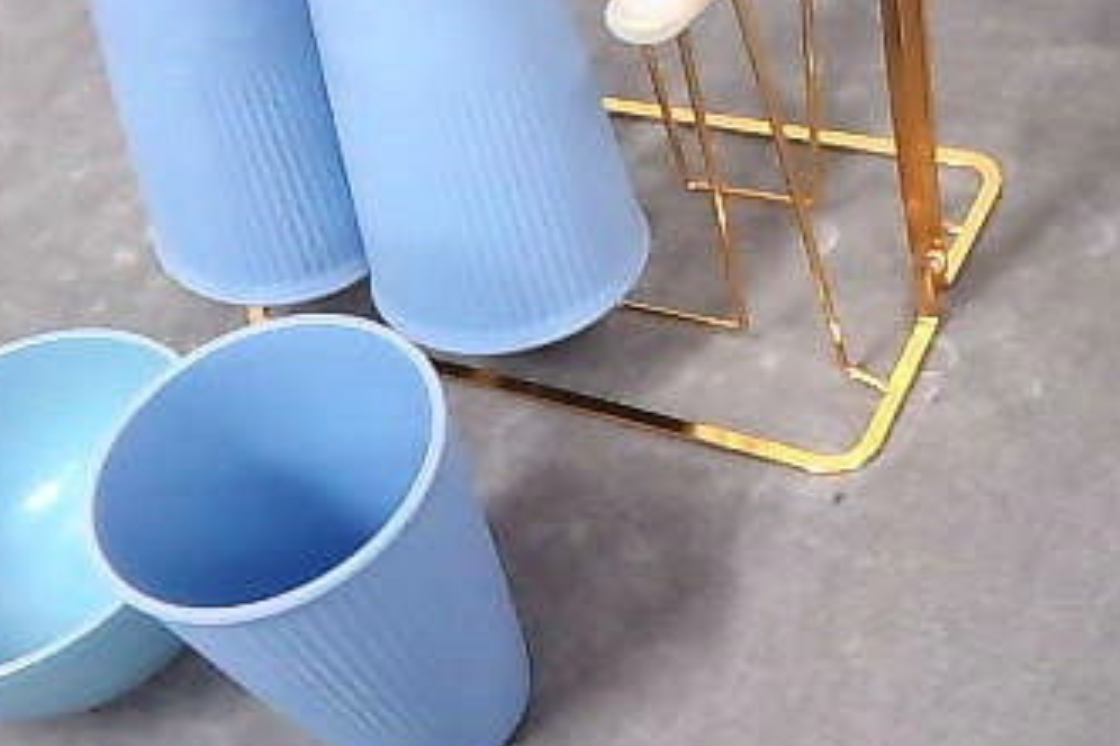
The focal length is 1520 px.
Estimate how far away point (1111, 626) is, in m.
0.385
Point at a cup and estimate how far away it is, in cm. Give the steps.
Position in the image: (288, 511)
Endpoints: (153, 388), (527, 661)
Span in pixels = sqrt((527 - 153)**2 + (661 - 388)**2) = 463 px
Physical span ~ 11.2 cm
Depth = focal length * physical span / span in pixels = 1520 * 11.2 / 463 = 36.8 cm
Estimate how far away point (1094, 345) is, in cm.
43.5
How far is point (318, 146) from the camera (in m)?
0.427
